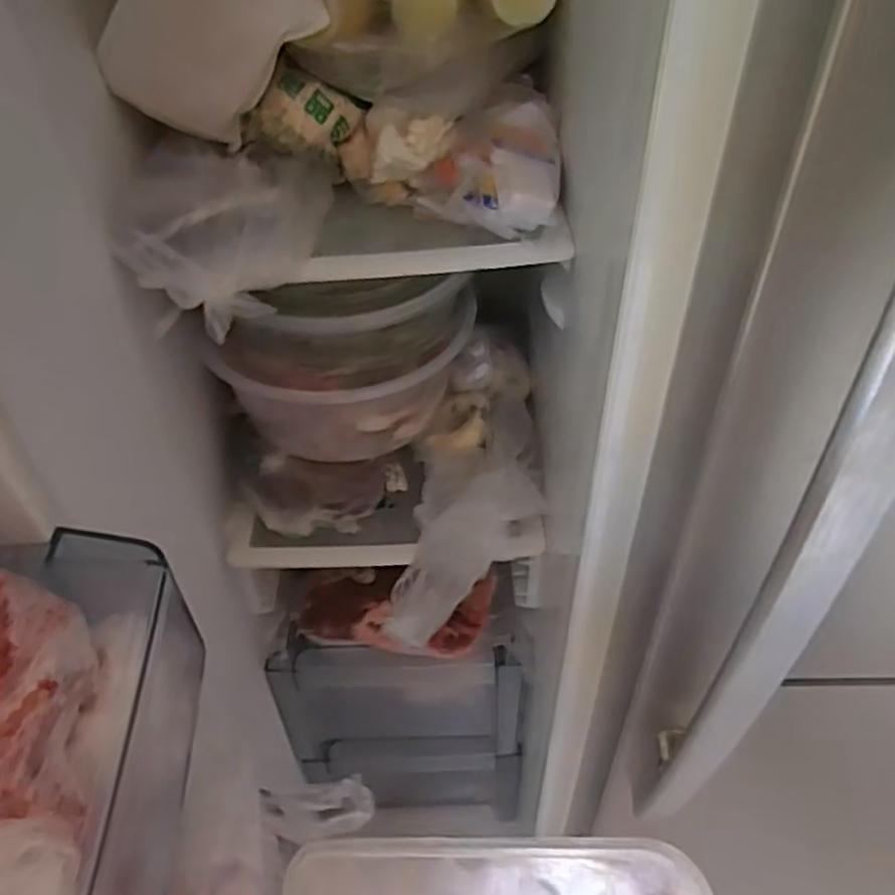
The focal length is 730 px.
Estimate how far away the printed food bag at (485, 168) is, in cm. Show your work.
Edge pixels: (519, 78), (519, 239)
Actual size ≈ 10.9 cm
Size in the image = 239 - 78 = 161 px
Distance from the camera = focal length · actual size / size in the image = 730 · 10.9 / 161 = 49.4 cm
